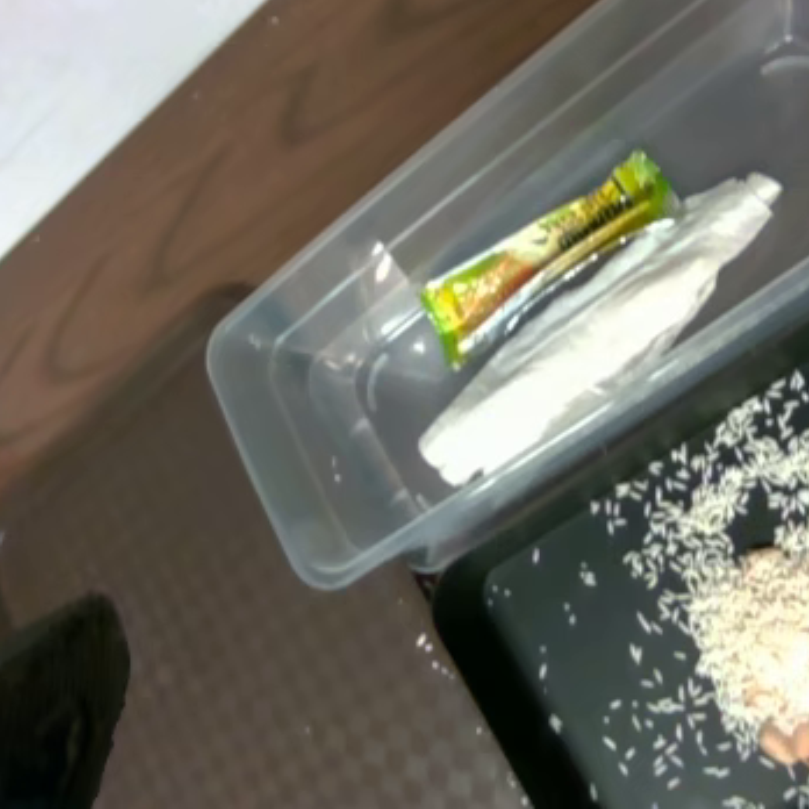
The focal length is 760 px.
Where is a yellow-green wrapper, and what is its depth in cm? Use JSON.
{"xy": [487, 289], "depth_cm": 37.4}
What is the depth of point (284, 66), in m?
0.465
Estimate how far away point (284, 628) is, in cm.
42.5
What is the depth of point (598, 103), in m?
0.350
